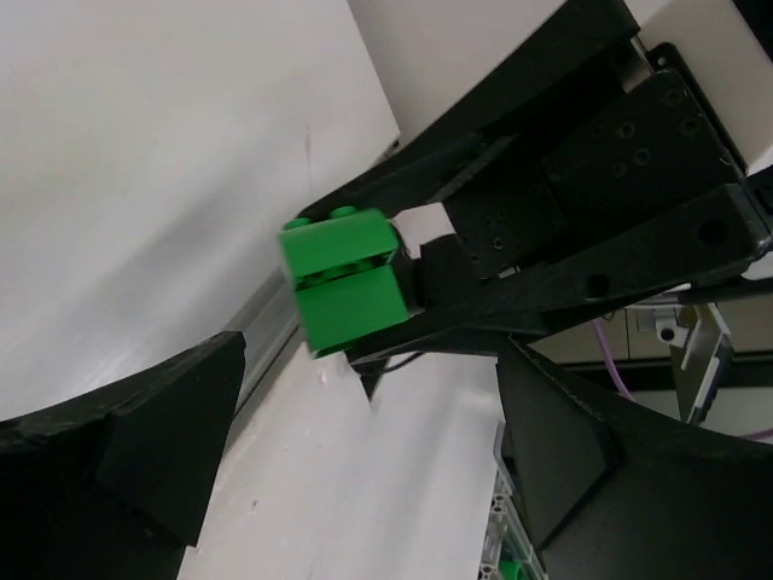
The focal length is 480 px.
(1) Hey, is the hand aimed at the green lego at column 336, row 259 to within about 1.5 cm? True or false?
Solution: False
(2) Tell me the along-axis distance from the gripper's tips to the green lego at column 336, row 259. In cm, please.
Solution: 1.2 cm
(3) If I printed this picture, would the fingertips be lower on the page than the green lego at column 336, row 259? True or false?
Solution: True
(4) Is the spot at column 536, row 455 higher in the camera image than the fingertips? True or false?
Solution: False
